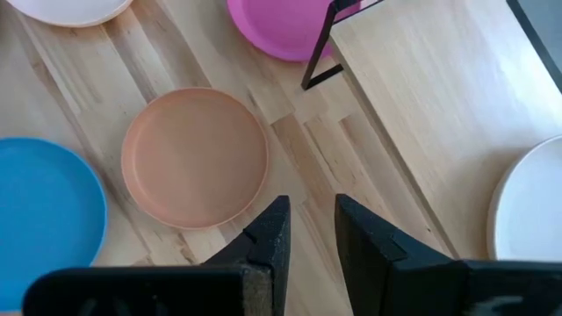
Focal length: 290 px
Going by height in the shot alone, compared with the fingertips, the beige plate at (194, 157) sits higher.
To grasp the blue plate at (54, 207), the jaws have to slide left.
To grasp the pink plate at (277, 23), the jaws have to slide left.
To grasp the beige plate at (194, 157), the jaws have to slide left.
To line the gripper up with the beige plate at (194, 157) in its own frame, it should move 13.7 cm to the left and 8.1 cm down.
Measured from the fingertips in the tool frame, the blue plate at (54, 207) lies 30.3 cm to the left, 12.7 cm down and 21.3 cm forward.
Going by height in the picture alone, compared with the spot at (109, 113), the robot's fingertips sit lower.
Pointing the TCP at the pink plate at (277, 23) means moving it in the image up.
